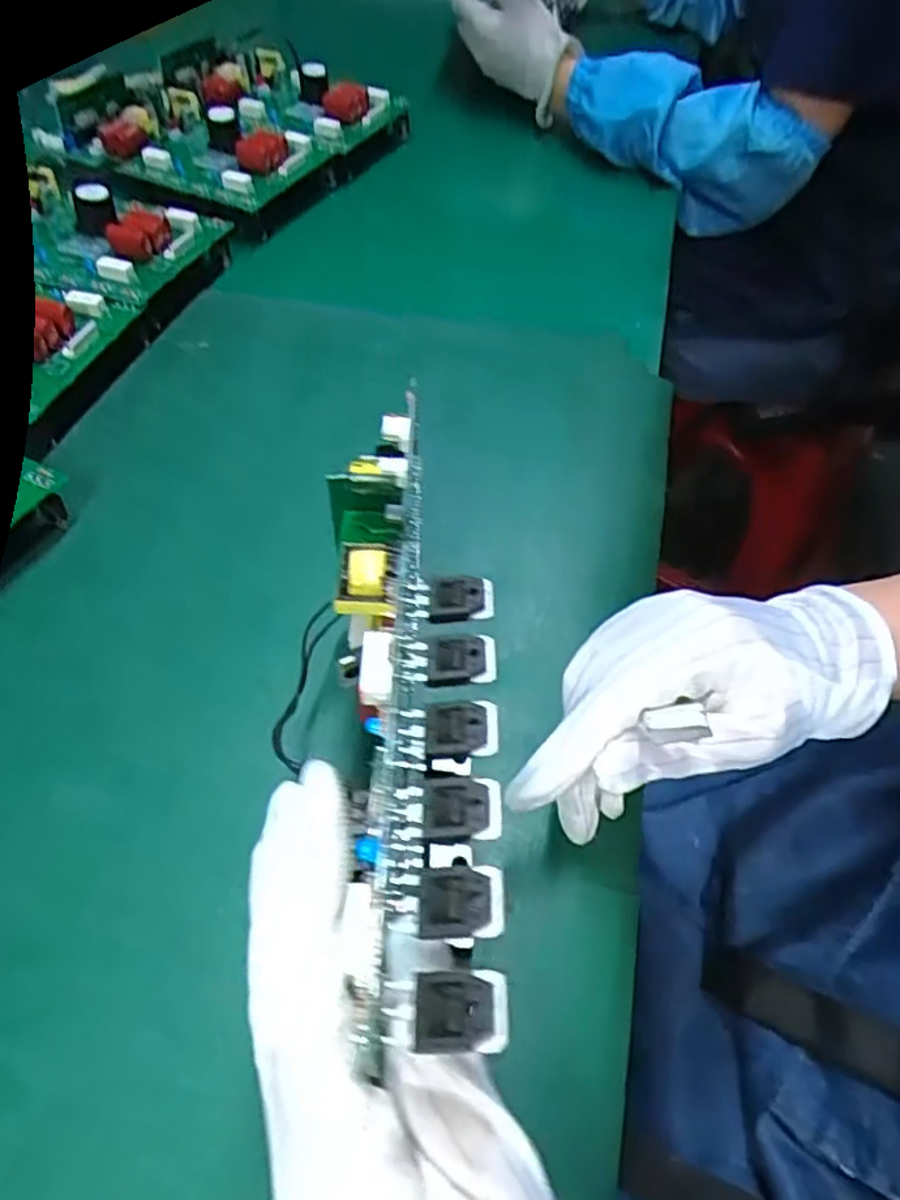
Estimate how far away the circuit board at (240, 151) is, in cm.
64.2
